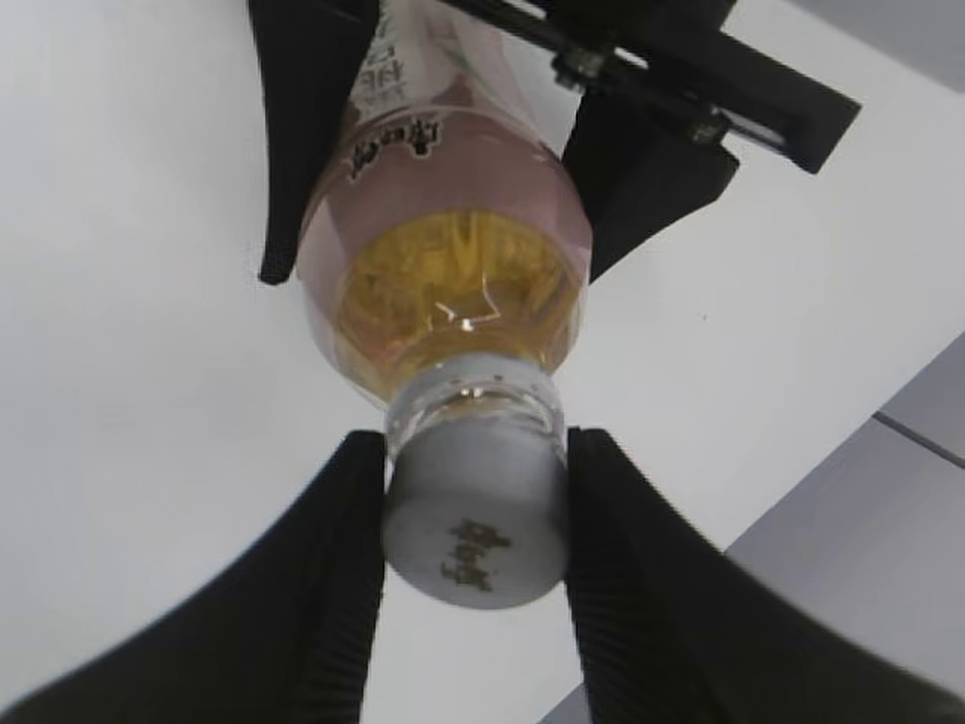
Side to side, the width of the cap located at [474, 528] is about 0.026 meters.
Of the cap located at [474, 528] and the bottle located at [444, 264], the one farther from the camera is the bottle.
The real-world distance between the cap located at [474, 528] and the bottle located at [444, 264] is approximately 0.048 meters.
